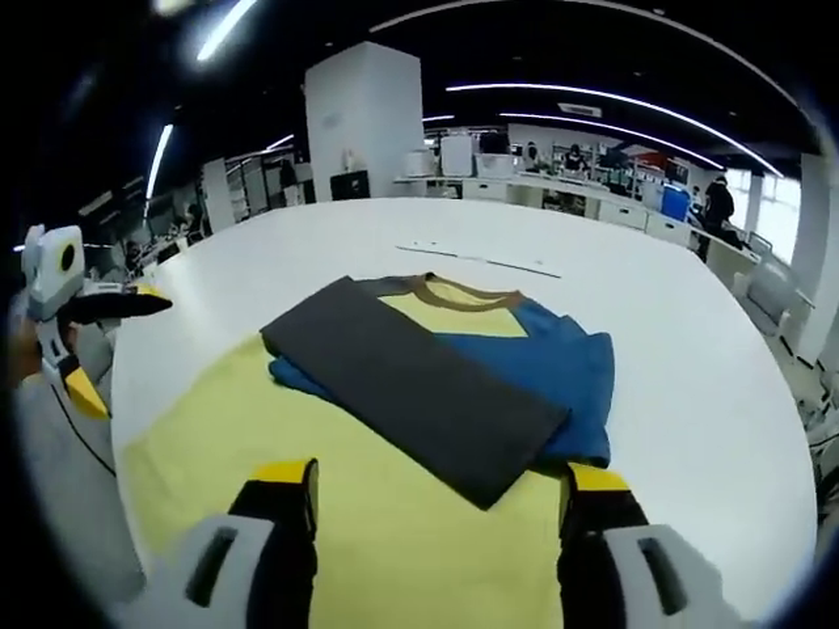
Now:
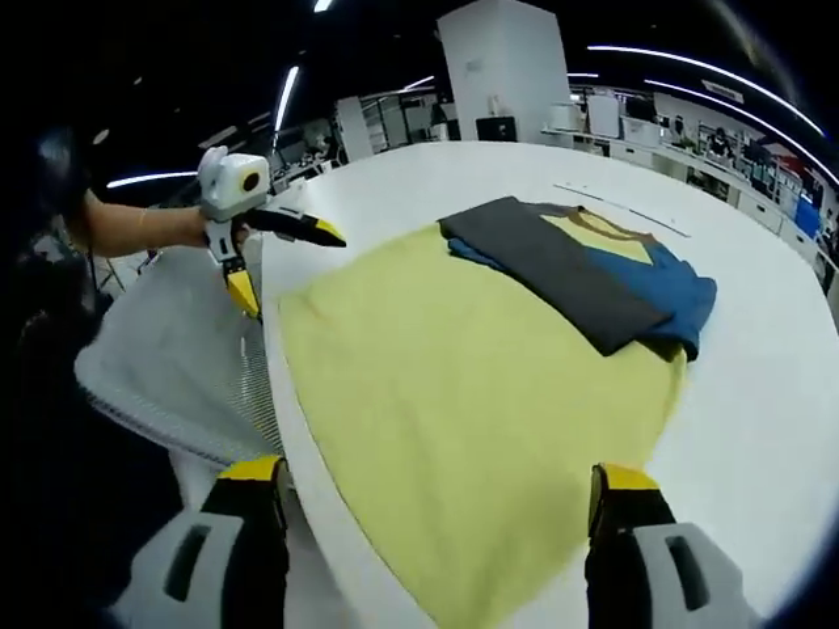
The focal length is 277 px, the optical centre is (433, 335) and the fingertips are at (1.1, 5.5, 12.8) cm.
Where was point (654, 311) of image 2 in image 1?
[544, 412]
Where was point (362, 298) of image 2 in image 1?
[192, 457]
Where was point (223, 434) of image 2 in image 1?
out of view
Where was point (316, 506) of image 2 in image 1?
out of view
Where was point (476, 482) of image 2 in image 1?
out of view
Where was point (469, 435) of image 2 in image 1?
out of view
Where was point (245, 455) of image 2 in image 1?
out of view
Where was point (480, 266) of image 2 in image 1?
[309, 398]
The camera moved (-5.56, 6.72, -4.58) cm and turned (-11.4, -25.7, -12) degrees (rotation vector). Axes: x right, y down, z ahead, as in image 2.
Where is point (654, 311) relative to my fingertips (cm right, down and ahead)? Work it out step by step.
In image 1: (544, 412)
Lens distortion: too large to triangulate
Depth ≈ 18.2 cm
Right of the camera ≈ 19.0 cm
Down from the camera ≈ -2.1 cm
Offset = (right, down, depth) - fingertips = (19.0, -2.1, 18.2) - (1.1, 5.5, 12.8) = (17.9, -7.6, 5.4) cm
If I closed now, would that point be between the fingertips? no
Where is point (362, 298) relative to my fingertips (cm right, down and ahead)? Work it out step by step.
In image 1: (192, 457)
Lens distortion: too large to triangulate
Depth ≈ 28.0 cm
Right of the camera ≈ -7.4 cm
Down from the camera ≈ -3.9 cm
Offset = (right, down, depth) - fingertips = (-7.4, -3.9, 28.0) - (1.1, 5.5, 12.8) = (-8.5, -9.4, 15.2) cm
If I closed now, would that point be between the fingertips? no
